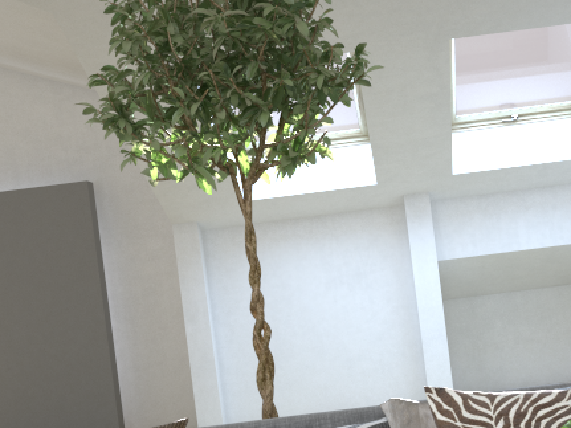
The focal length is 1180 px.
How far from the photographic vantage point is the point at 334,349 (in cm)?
944

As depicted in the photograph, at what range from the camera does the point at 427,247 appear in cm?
924

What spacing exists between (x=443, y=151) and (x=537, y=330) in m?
2.28

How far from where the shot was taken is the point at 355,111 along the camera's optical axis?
8.86m

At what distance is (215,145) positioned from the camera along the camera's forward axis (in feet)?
11.2

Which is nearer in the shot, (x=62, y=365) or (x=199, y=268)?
(x=199, y=268)

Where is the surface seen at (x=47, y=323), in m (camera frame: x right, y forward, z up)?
(-2.03, 10.24, -0.95)

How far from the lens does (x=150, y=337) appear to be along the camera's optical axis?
10.5 metres

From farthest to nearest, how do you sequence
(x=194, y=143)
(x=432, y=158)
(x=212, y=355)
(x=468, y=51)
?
(x=212, y=355)
(x=432, y=158)
(x=468, y=51)
(x=194, y=143)

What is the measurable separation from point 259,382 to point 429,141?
541cm

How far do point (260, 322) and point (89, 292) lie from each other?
7051 mm

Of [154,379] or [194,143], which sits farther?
[154,379]

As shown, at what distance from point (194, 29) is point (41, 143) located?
7.61 meters

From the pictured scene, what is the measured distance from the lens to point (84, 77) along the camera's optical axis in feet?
32.1

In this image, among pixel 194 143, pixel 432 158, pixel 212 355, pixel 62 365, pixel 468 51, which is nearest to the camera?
pixel 194 143

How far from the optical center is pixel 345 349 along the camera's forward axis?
942cm

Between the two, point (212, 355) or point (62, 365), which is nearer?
point (212, 355)

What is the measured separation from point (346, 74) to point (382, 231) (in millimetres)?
5967

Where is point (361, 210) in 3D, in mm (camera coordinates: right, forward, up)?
(611, 9480, 29)

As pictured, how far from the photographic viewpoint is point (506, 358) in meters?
10.1

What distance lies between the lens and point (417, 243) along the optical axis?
9.26m

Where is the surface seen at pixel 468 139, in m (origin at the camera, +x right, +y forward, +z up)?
(1.41, 9.05, 0.57)

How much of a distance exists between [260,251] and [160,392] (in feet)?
5.86
